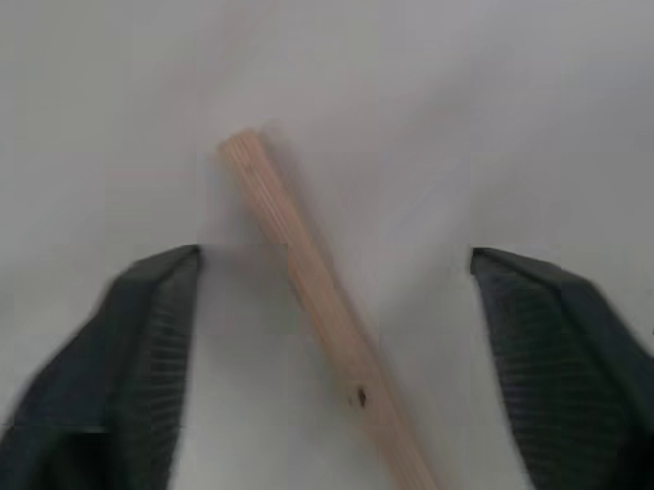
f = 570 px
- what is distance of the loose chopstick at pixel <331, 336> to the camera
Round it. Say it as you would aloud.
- four inches
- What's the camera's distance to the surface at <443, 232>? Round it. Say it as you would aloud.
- four inches
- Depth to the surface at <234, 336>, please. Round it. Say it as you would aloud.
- four inches
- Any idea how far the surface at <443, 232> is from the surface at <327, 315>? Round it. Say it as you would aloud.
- one inch
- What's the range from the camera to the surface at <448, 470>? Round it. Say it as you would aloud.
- four inches
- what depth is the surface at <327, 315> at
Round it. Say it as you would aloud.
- four inches
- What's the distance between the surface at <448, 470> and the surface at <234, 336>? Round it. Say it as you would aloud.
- two inches
